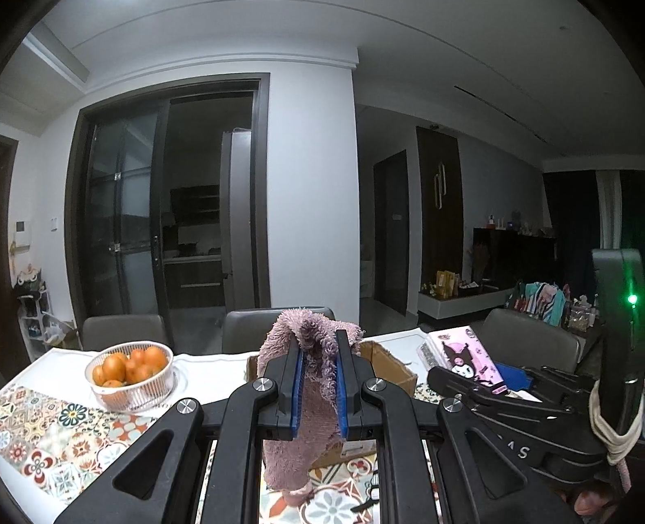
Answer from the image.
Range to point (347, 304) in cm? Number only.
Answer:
164
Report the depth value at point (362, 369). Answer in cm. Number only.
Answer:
9
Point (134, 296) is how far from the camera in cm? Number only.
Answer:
137
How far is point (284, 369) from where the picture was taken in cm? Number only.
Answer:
9
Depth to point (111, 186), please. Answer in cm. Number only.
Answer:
123
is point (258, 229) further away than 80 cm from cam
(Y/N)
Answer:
Y
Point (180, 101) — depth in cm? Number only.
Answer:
132
